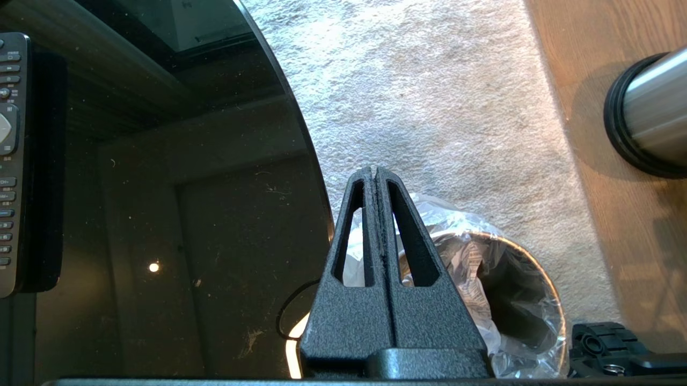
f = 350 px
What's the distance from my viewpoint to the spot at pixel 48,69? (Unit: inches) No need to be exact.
11 inches

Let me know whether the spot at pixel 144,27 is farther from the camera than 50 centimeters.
no

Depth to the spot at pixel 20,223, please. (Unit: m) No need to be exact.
0.26 meters

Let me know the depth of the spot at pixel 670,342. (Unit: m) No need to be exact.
0.60 meters

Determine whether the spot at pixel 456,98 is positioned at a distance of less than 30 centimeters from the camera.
no

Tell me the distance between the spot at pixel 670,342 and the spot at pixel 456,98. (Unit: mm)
562 millimeters

